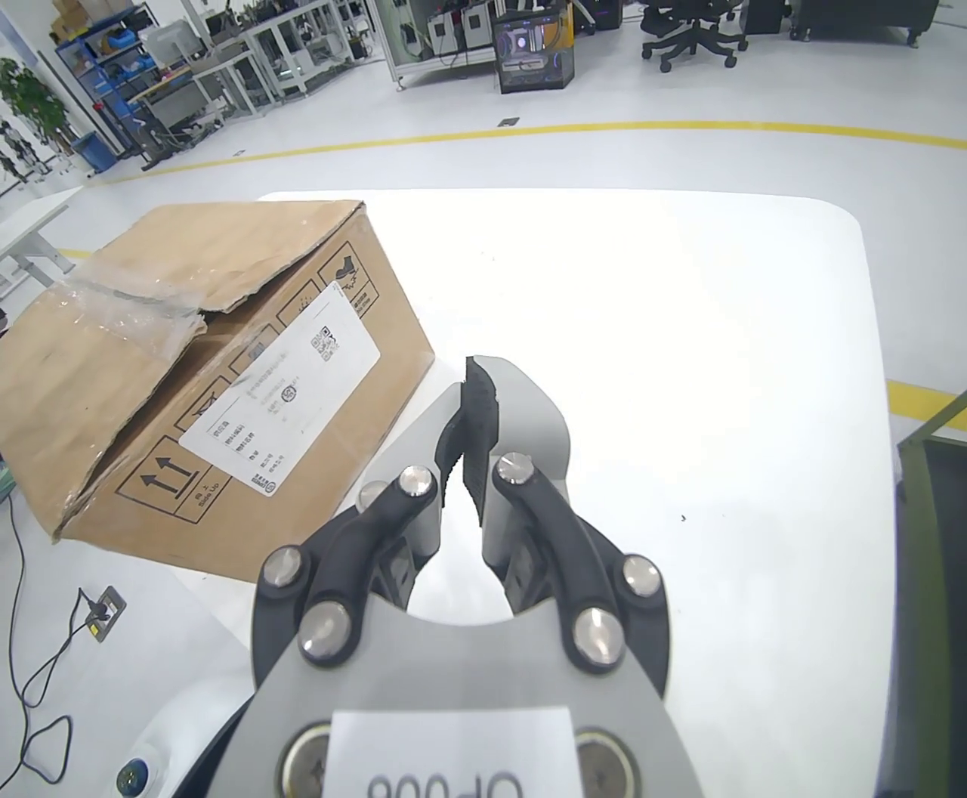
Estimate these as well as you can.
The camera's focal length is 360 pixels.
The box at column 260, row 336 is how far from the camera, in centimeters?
20.7 centimeters
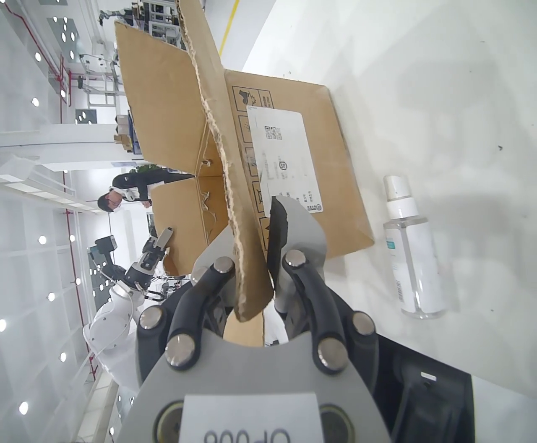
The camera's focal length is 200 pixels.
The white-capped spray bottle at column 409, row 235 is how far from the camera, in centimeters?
18.3 centimeters
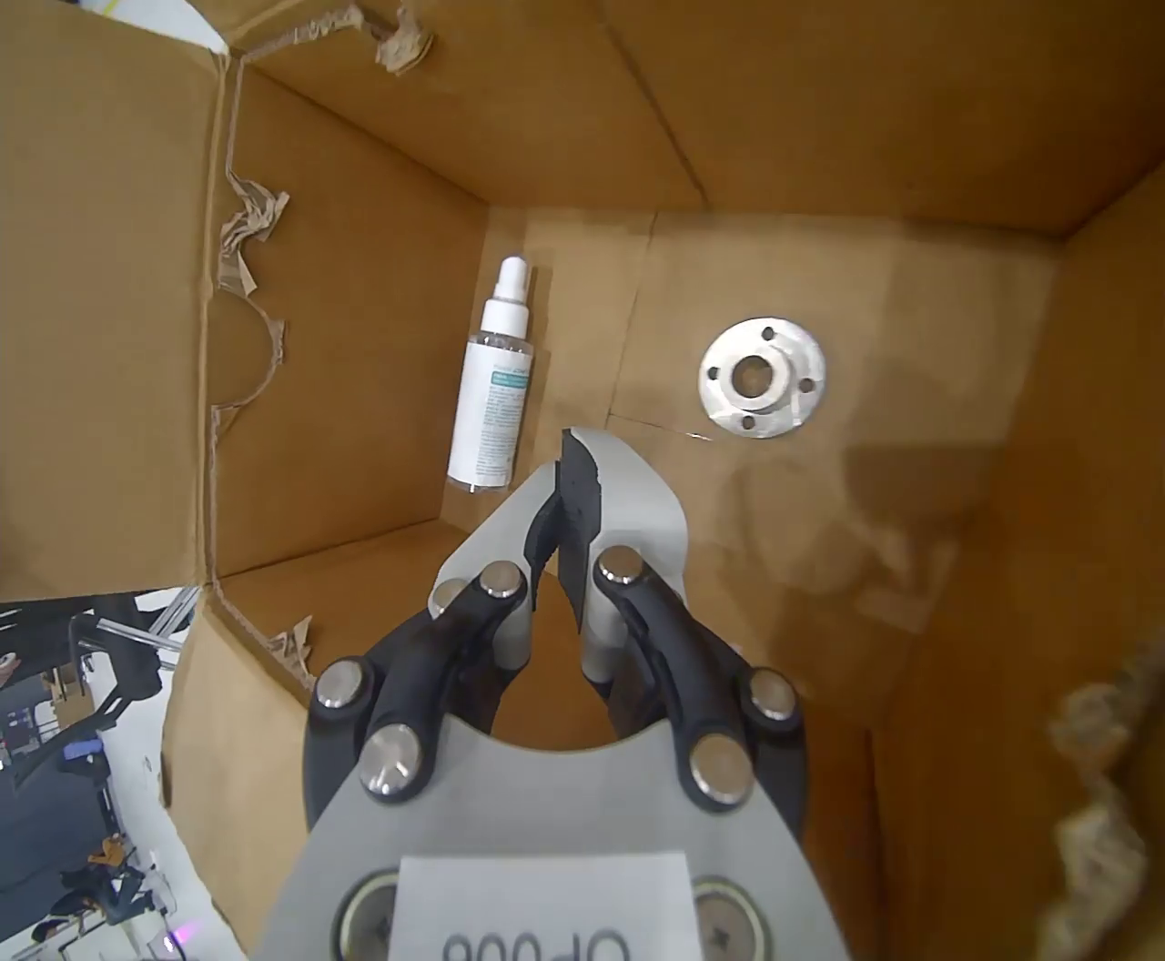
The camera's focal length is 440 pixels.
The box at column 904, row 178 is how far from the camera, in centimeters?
14.2 centimeters
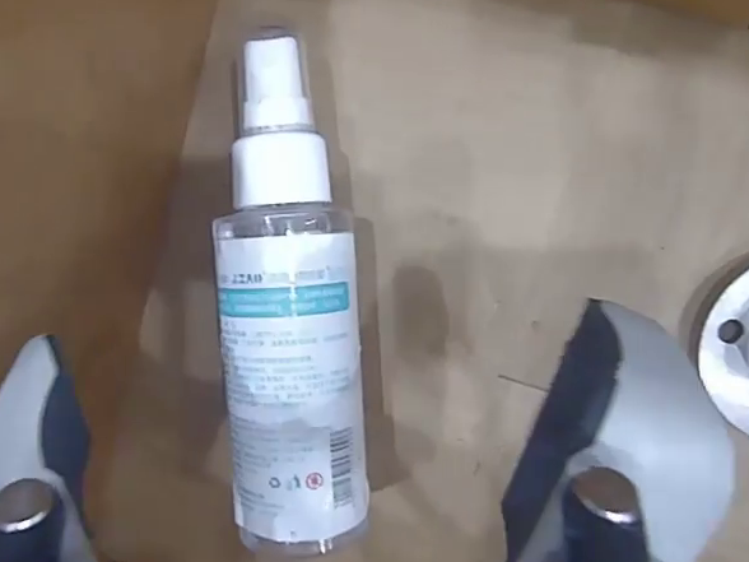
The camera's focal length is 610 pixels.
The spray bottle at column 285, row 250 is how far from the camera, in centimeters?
15.2 centimeters
